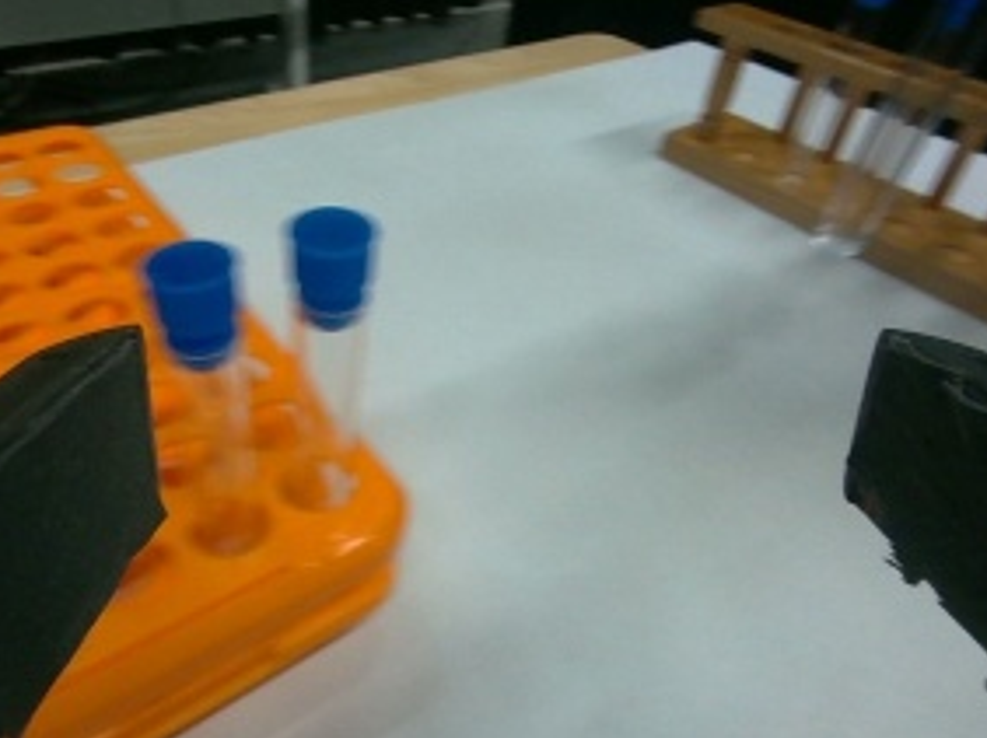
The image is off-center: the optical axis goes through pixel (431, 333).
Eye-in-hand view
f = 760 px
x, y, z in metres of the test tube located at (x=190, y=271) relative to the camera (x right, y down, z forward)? (-0.041, -0.011, 0.129)
